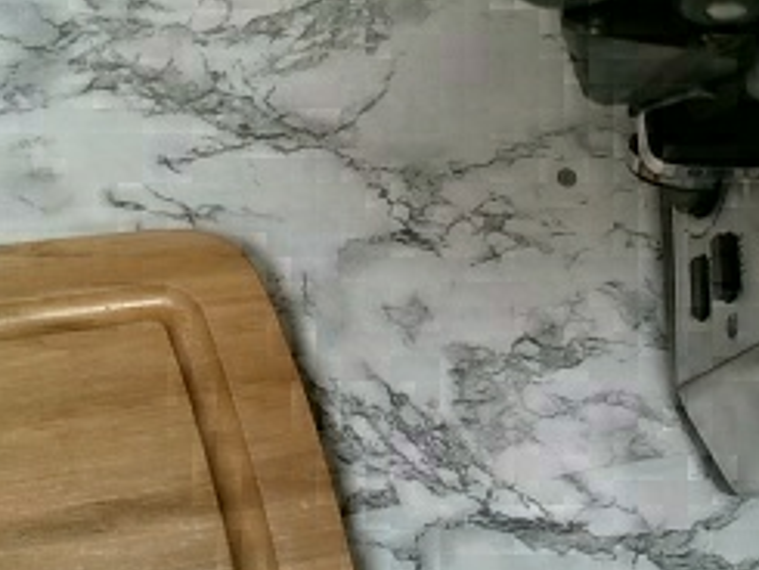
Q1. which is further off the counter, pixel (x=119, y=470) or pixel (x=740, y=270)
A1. Pixel (x=740, y=270) is higher.

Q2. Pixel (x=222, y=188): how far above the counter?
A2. Its height is 0.000 meters.

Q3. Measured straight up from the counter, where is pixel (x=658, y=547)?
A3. It's 0.000 meters up.

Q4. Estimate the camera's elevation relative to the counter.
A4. It's 0.256 meters up.

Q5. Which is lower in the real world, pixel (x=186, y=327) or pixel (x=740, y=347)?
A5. It's pixel (x=186, y=327).

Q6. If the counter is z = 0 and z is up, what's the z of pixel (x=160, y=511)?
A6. Its height is 0.019 meters.

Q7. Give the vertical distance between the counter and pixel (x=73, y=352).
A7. Its height is 0.019 meters.

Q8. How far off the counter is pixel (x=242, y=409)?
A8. Its height is 0.020 meters.

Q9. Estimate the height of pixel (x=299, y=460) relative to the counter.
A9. It's 0.019 meters up.

